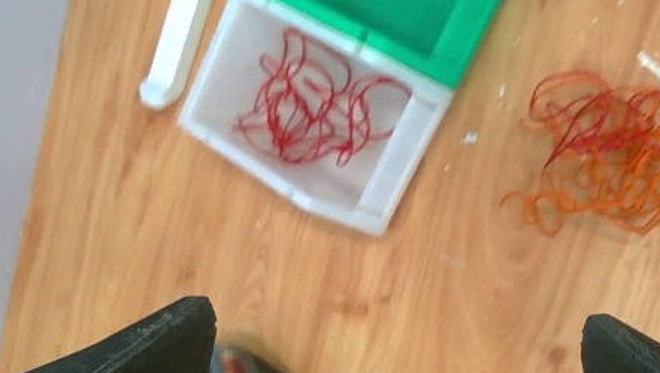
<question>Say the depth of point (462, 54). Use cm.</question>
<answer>45.6 cm</answer>
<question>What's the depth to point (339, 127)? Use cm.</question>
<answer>53.5 cm</answer>
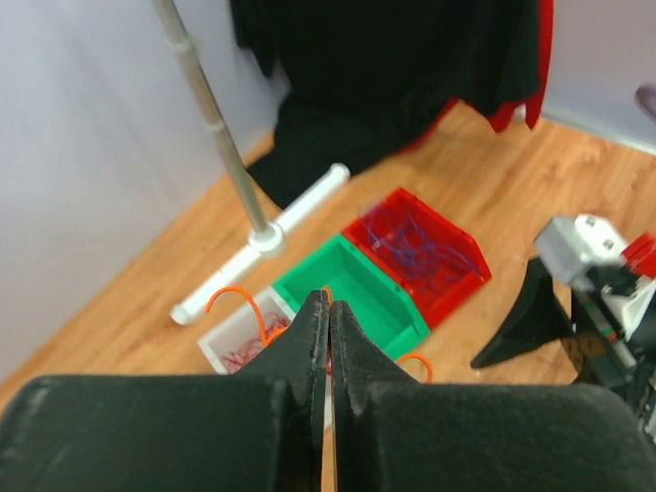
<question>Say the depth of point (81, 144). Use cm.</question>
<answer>60.8 cm</answer>
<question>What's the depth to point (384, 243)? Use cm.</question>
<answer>67.5 cm</answer>
